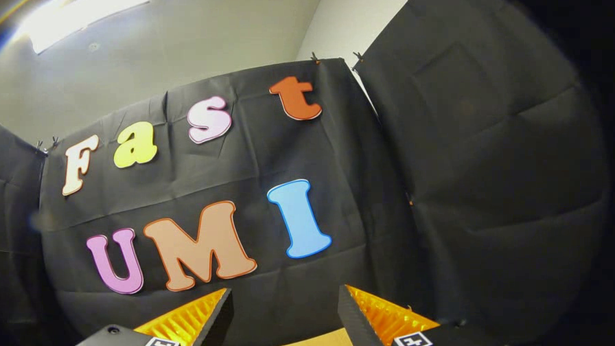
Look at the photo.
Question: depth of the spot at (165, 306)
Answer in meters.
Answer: The range from the camera to the spot at (165, 306) is 0.503 meters.

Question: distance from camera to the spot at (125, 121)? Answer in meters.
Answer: Along the camera's viewing axis, the spot at (125, 121) is 0.766 meters out.

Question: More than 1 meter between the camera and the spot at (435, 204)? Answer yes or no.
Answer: no

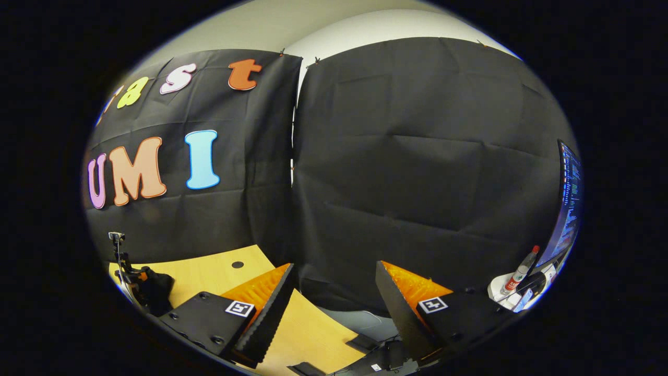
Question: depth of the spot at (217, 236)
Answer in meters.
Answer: The range from the camera to the spot at (217, 236) is 0.718 meters.

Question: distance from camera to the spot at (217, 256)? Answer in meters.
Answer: Along the camera's viewing axis, the spot at (217, 256) is 0.662 meters out.

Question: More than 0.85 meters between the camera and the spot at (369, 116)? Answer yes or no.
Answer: no

